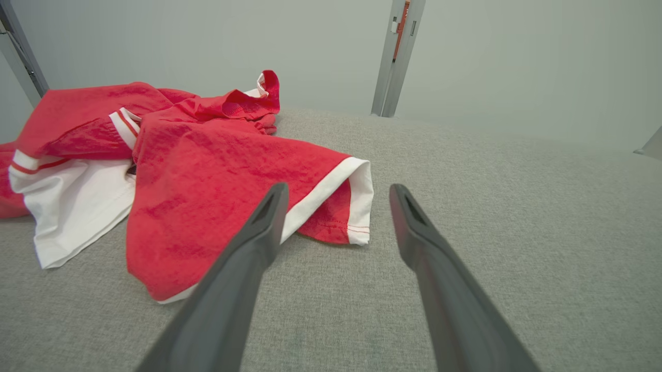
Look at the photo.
Q1. Find the depth of the point at (310, 311). Round it.
A1. 17 centimeters

Q2. Estimate the real-world distance between the point at (569, 80) and the point at (210, 183). Round it.
A2. 100 centimeters

Q3. Give me the depth of the point at (210, 183). Round it.
A3. 19 centimeters

Q4. Of the point at (569, 80) and the point at (189, 310), which sits deeper in the scene?
A4. The point at (569, 80)

Q5. Find the distance between the point at (438, 92) and the camera. Round it.
A5. 74 centimeters

Q6. Give the depth of the point at (79, 339) relative to the camera. Round it.
A6. 15 centimeters

Q7. Next, the distance between the point at (189, 310) and the point at (310, 311). Round it.
A7. 13 centimeters

Q8. Depth to the point at (409, 59), please. Round it.
A8. 69 centimeters

